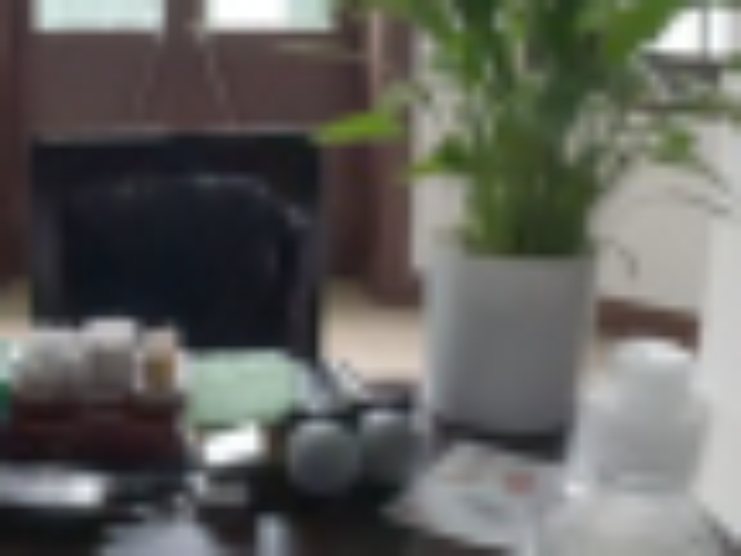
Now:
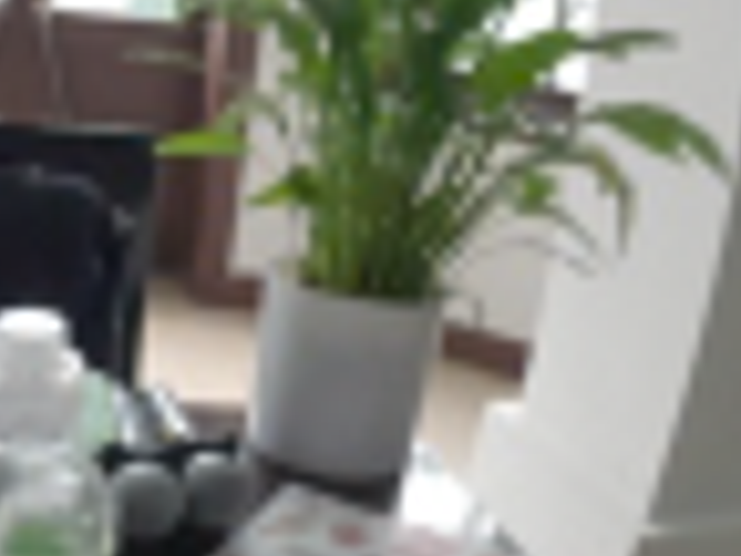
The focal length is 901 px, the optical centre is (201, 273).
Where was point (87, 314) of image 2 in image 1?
[267, 303]
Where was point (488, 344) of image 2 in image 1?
[664, 318]
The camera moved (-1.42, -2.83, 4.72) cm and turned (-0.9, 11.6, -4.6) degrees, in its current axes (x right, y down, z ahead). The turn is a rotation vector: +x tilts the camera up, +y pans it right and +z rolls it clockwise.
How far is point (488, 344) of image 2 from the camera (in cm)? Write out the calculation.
In image 1: (664, 318)
Lens distortion: too large to triangulate
Depth ≈ 330.1 cm
